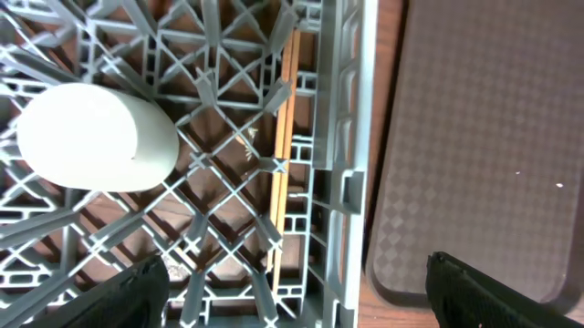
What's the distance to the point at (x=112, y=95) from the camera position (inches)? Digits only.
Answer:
6.4
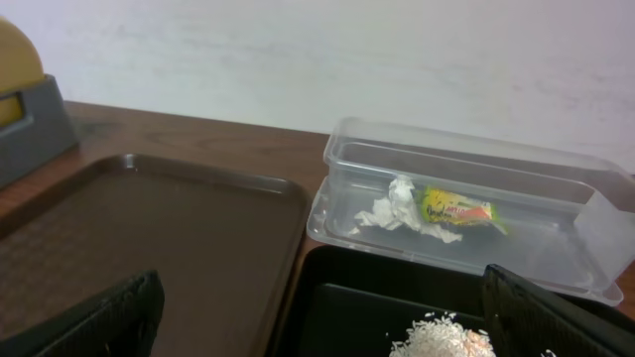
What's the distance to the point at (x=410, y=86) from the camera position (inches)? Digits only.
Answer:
22.0
